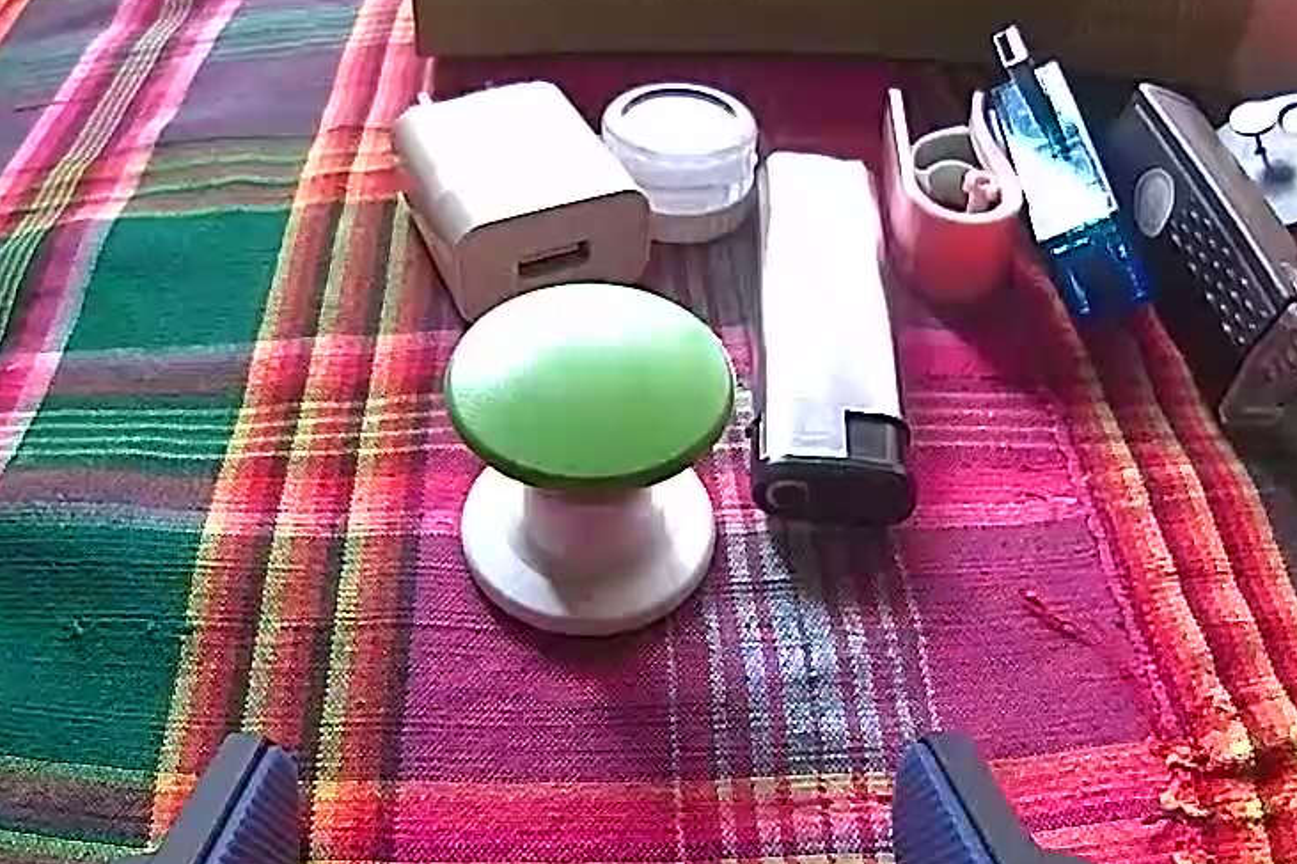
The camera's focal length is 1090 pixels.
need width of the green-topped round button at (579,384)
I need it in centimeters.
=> I'd put it at 3.2 cm.
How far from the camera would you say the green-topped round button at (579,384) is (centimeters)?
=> Roughly 12.4 cm from the viewpoint.
